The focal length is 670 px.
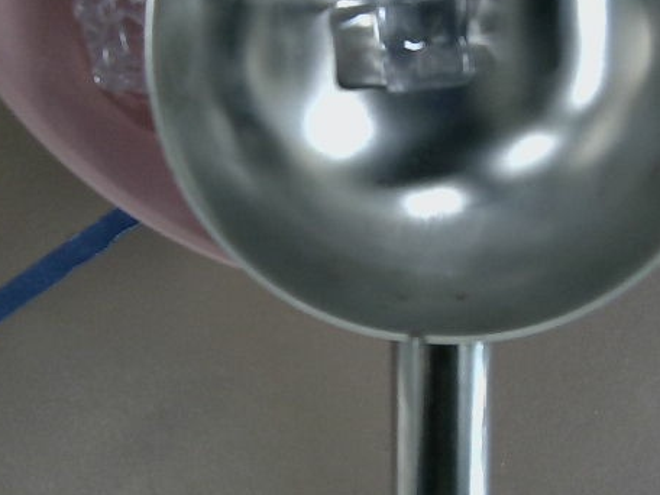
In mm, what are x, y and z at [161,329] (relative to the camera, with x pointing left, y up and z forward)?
(61, -30, 251)

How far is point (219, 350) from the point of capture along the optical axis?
253mm

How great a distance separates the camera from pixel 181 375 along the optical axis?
0.26m

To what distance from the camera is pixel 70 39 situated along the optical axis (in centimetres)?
15.6

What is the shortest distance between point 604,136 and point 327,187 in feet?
0.17

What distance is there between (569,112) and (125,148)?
9.4 centimetres

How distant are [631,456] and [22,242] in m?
0.24

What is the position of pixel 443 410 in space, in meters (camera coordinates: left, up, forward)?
(-0.019, -0.027, 0.111)

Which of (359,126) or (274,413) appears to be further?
(274,413)

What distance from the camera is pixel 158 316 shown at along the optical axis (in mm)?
250

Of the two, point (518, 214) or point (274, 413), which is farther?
point (274, 413)

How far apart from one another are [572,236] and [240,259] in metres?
0.06

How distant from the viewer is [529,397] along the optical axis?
25.8cm

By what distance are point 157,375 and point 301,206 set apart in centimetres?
15.6

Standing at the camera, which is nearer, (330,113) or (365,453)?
(330,113)

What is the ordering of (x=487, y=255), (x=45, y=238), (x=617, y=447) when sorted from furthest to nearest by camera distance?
(x=617, y=447)
(x=45, y=238)
(x=487, y=255)

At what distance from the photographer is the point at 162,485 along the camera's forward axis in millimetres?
268

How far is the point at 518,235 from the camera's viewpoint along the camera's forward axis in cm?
11.8

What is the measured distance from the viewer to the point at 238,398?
0.26 metres

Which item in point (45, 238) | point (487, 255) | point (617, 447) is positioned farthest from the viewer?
point (617, 447)

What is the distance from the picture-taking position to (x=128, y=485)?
0.27 m

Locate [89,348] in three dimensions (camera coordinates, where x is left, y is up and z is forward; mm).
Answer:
(88, -37, 253)

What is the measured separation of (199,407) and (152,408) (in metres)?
0.02
